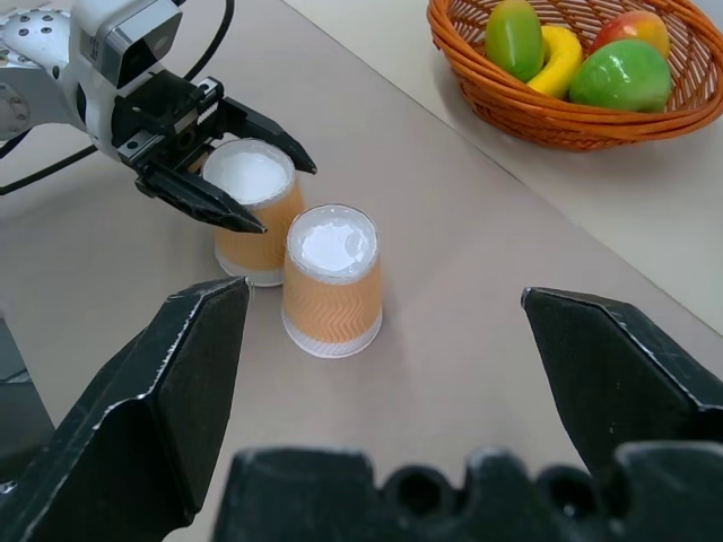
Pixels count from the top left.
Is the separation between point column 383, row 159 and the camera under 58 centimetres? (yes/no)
yes

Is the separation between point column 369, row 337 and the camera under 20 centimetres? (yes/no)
no

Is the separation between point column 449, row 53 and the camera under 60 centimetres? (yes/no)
yes

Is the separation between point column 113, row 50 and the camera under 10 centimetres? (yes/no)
no

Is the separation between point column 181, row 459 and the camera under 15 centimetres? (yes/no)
yes

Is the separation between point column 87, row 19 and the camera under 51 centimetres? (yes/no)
yes

